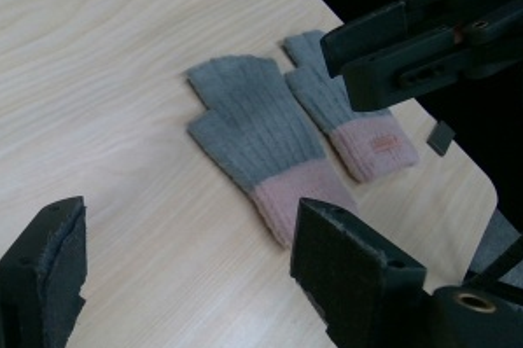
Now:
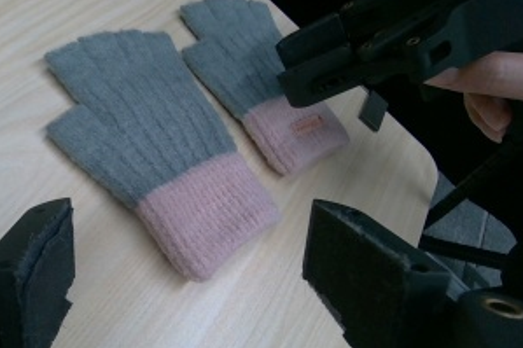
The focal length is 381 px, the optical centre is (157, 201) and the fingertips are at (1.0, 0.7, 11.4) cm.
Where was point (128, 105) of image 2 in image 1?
[246, 114]
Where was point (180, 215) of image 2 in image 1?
[285, 200]
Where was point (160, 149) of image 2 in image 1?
[269, 150]
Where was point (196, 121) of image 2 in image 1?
[296, 131]
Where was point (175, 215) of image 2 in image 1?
[282, 200]
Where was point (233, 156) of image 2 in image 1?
[323, 162]
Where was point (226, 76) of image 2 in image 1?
[319, 97]
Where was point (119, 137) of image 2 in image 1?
[240, 137]
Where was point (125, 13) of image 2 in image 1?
[241, 40]
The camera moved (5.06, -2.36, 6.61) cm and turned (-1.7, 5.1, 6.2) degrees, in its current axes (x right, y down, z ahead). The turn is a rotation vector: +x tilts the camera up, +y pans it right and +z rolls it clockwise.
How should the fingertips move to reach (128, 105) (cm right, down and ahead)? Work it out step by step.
Same point in image 1: (246, 114)
Lens distortion: small
With the camera's turn undone = (246, 114) rotated by (1.7, -5.1, -6.2) degrees = (201, 96)
Parallax in x = 201 - 128 = 73 px
Pixels from centre = 201 - 157 = 44 px
Depth = (focal length × move right - pixels from centre × move ahead) / parallax = (381 × 5.06 - 44 × 6.61) / 73 = (1927.86 - 290.84) / 73 = 1637.02 / 73 = 22.4 cm
Right of the camera = (x - centre x) × depth / focal length = (128 - 157) × 22.4 / 381 = -1.7 cm
Down from the camera = (y - centre y) × depth / focal length = (105 - 201) × 22.4 / 381 = -5.6 cm
From the fingertips = (right, down, depth) - fingertips = (-1.7, -5.6, 22.4) - (1.0, 0.7, 11.4) = (-2.7, -6.3, 11.0) cm
If I closed now, would that point be between the fingertips? no
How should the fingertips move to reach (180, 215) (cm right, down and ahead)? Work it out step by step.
Same point in image 1: (285, 200)
Lens distortion: small
With the camera's turn undone = (285, 200) rotated by (1.7, -5.1, -6.2) degrees = (247, 177)
Parallax in x = 247 - 180 = 67 px
Pixels from centre = 247 - 157 = 90 px
Depth = (focal length × move right - pixels from centre × move ahead) / parallax = (381 × 5.06 - 90 × 6.61) / 67 = (1927.86 - 594.9) / 67 = 1332.96 / 67 = 19.9 cm
Right of the camera = (x - centre x) × depth / focal length = (180 - 157) × 19.9 / 381 = 1.2 cm
Down from the camera = (y - centre y) × depth / focal length = (215 - 201) × 19.9 / 381 = 0.7 cm
From the fingertips = (right, down, depth) - fingertips = (1.2, 0.7, 19.9) - (1.0, 0.7, 11.4) = (0.2, 0.0, 8.5) cm
If I closed now, would that point be between the fingertips? no
